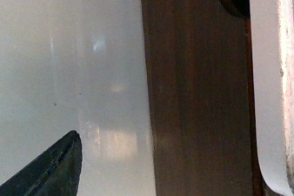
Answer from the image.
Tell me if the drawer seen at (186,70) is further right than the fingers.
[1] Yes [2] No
[2]

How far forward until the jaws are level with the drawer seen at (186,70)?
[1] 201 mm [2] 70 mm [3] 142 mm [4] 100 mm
[4]

